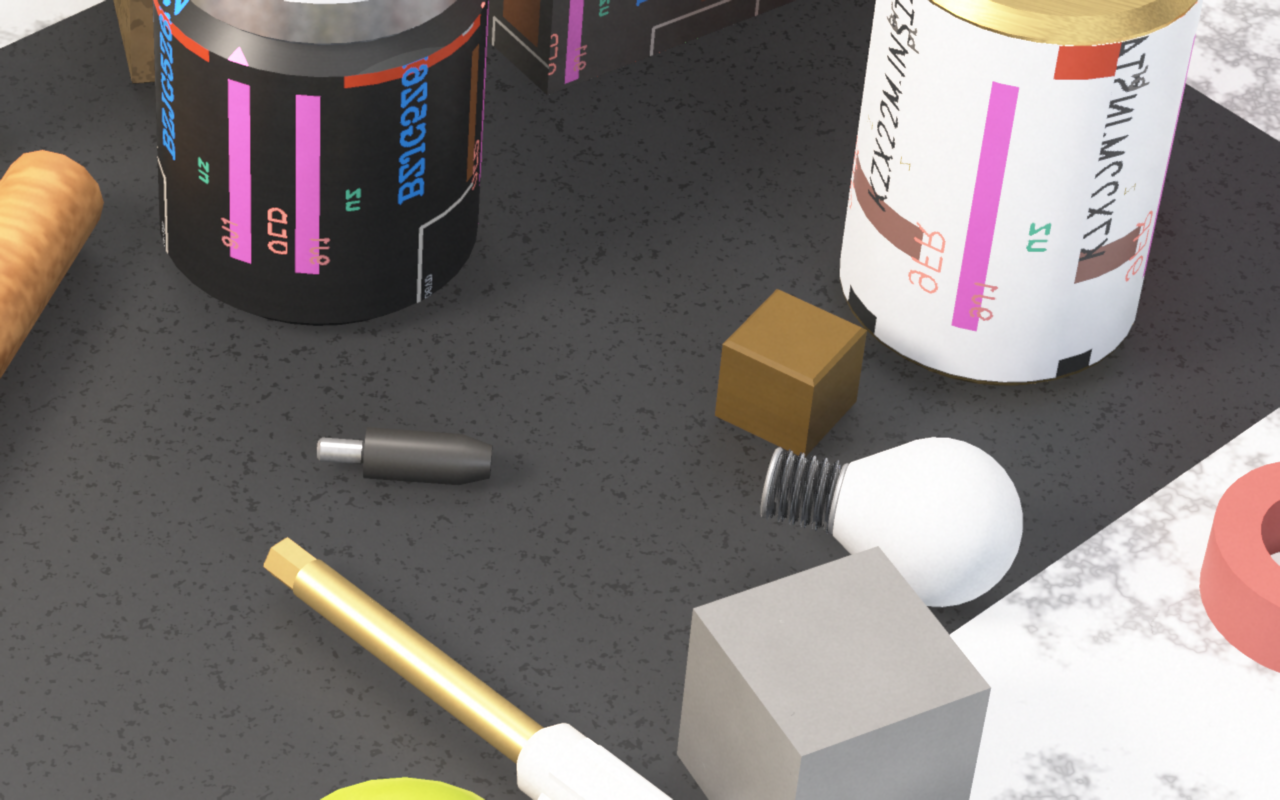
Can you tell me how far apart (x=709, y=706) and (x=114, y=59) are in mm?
288

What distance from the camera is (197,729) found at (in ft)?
2.469

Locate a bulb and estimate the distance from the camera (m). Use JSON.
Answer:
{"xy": [909, 512], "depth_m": 0.771}

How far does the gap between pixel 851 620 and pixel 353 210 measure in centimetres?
17.0

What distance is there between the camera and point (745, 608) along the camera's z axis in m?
0.728

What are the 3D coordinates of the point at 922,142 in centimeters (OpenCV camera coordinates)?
(6.5, -5.9, 81.0)

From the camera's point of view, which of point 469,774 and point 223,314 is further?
point 223,314

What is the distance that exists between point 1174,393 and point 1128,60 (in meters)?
0.103

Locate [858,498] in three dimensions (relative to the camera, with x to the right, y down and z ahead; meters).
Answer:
(0.048, 0.022, 0.780)

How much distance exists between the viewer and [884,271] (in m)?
0.842

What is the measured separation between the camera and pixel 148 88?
3.004 ft

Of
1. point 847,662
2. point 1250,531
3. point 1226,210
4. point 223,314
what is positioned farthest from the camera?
point 1226,210

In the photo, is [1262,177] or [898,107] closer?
[898,107]

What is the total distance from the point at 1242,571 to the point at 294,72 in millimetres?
239

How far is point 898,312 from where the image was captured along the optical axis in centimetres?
84.4

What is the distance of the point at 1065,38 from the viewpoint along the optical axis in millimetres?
778

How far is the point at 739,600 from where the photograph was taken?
0.729m

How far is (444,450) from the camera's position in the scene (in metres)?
0.806
